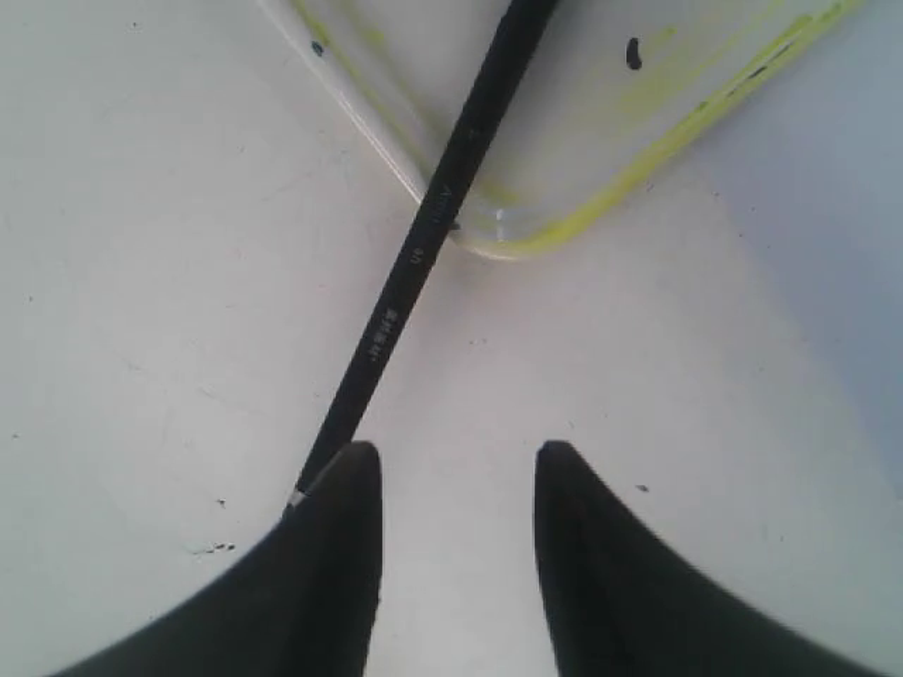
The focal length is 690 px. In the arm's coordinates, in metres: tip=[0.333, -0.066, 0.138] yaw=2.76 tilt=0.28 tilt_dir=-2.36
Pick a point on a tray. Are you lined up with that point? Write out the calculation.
Tray: at (628, 78)
Going straight down, the gripper lands at: (415, 365)
Gap right in the image ~ 0.070 m
Gap up in the image ~ 0.096 m
Image right, in the arm's axes = (cos(yaw), sin(yaw)) = (cos(2.76), sin(2.76)) = (-0.928, 0.372)
Image up, in the arm's axes = (-sin(yaw), cos(yaw)) = (-0.372, -0.928)
Move = gap right * image right + gap up * image up = 0.070 * (-0.928, 0.372) + 0.096 * (-0.372, -0.928) = (-0.101, -0.063) m
Target = tip + move = (0.333, -0.066) + (-0.101, -0.063) = (0.232, -0.129) m
Distance to move = sqrt((-0.101)**2 + (-0.063)**2) = 0.119 m
Lined up (within 0.02 m)? 0.119 >= 0.02, so no
